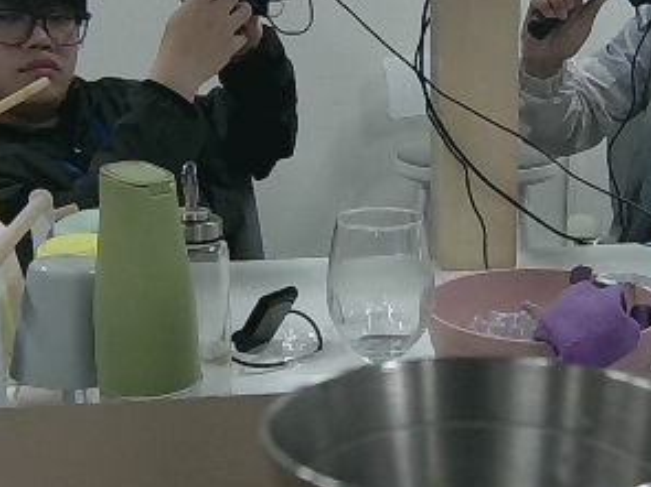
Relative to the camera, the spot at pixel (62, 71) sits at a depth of 1393 millimetres.
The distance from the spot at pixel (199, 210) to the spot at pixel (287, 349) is 208 millimetres.
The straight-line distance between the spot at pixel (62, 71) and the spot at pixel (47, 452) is 909 millimetres.
